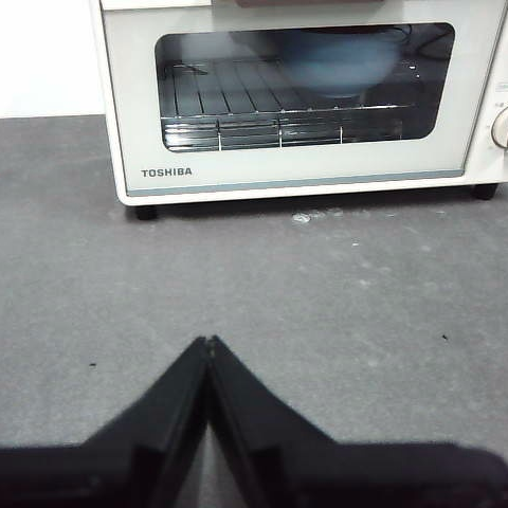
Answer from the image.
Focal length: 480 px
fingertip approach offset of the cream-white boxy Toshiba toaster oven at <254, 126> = 0.289 metres
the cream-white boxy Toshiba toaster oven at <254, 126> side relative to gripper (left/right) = right
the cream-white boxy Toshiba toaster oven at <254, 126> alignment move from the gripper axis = right by 0.037 metres; up by 0.033 metres
